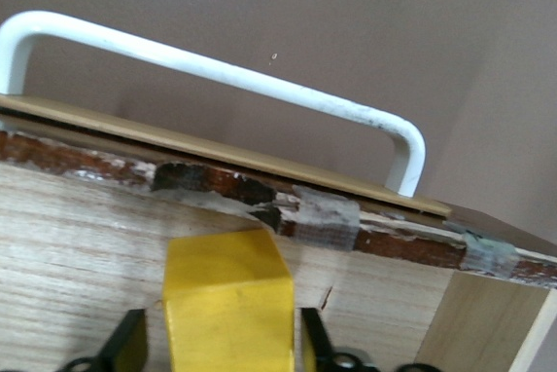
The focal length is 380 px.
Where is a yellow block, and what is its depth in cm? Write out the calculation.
Pixel: (227, 281)
Endpoints: (166, 318), (292, 304)
Span in pixels = sqrt((292 - 166)**2 + (318 - 304)**2) = 127 px
Real span ~ 4.6 cm
Distance from the camera = focal length * real span / span in pixels = 380 * 4.6 / 127 = 13.8 cm
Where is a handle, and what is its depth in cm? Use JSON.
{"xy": [16, 38], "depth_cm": 12.1}
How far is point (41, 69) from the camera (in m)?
0.253
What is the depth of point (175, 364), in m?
0.138
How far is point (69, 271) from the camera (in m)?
0.176
